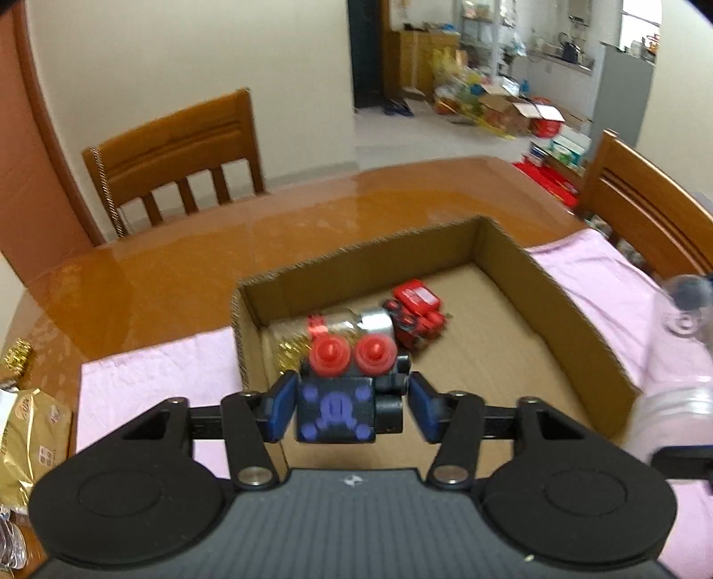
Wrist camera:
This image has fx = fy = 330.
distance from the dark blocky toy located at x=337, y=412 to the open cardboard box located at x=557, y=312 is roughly 8.5 inches
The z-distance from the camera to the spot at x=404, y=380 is 5.3 inches.
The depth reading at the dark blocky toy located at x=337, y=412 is 4.9 inches.
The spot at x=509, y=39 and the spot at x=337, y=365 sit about 180.0 inches from each other.
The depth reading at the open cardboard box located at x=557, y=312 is 9.5 inches.
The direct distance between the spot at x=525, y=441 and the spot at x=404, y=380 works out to 2.7 inches.
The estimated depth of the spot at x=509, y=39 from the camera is 109.0 inches.
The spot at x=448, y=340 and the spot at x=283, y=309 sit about 5.9 inches from each other.
